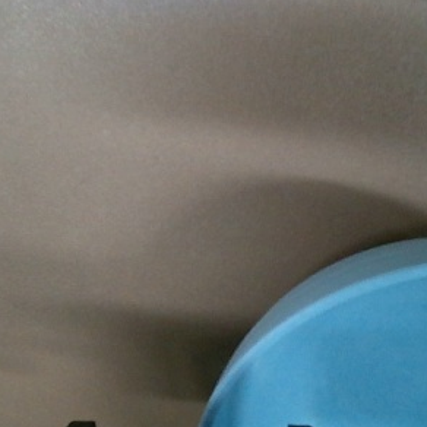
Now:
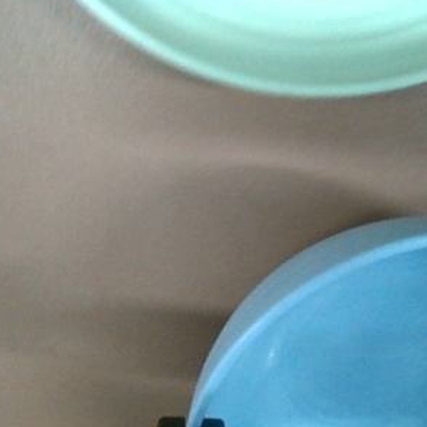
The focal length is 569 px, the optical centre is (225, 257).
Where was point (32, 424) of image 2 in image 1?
[61, 390]
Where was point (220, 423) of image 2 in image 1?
on the gripper
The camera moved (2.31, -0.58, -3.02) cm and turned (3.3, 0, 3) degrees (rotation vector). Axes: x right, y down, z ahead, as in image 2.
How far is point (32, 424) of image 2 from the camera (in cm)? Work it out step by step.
Same point in image 1: (61, 390)
Lens distortion: small
Corrected for the turn = (61, 390) rotated by (-3.3, 0, -3) degrees = (67, 434)
Disparity in x = 67 − 32 = 35 px
Pixels from centre = 67 − 225 = -158 px
Depth = (focal length × move right − pixels from centre × move ahead) / disparity = (569 × 2.31 − (-158) × (-3.02)) / 35 = (1314.39 − 477.16) / 35 = 837.23 / 35 = 23.9 cm
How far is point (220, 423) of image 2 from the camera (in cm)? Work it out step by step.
Same point in image 1: it moves with the camera, so can't triangulate
Estimated depth ≈ 15.7 cm
